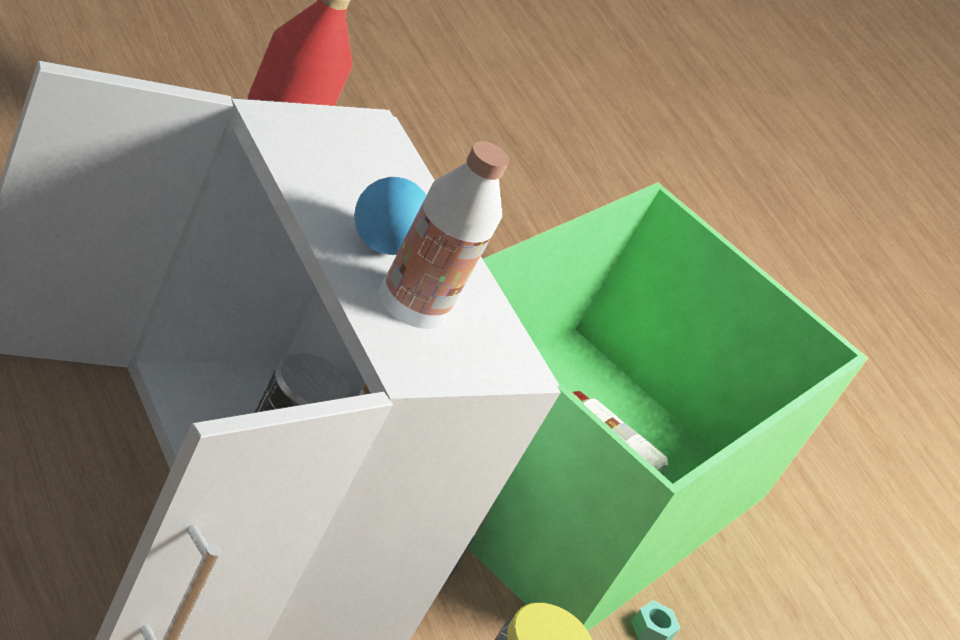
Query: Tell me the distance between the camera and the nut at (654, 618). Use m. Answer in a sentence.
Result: It's 1.78 m away.
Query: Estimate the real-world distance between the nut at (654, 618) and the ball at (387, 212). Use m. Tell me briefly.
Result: Roughly 0.57 m in a straight line.
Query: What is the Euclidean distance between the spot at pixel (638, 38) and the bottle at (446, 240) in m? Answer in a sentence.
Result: I get 1.44 m.
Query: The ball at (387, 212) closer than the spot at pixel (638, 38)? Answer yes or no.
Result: yes
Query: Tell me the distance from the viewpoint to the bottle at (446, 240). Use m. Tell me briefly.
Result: Depth: 1.37 m.
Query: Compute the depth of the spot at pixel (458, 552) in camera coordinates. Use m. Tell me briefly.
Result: 1.55 m from the camera.
